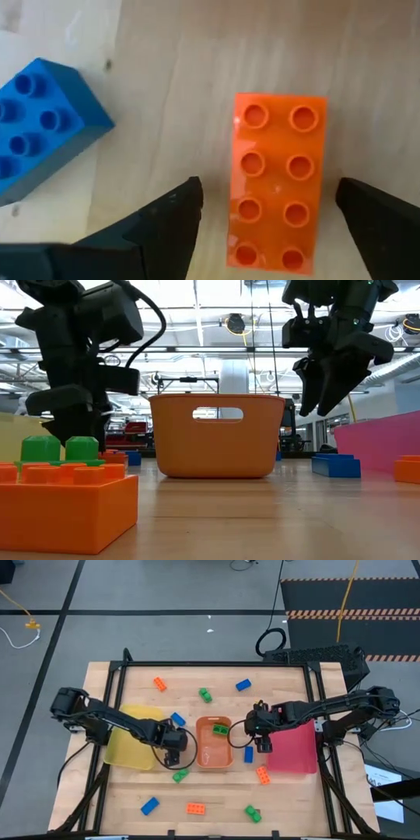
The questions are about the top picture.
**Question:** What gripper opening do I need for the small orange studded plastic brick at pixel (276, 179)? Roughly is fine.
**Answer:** 0.03 meters

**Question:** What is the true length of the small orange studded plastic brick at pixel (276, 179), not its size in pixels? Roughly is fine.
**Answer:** 0.06 meters

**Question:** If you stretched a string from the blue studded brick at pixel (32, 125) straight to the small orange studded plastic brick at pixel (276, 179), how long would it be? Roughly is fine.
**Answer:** 0.09 meters

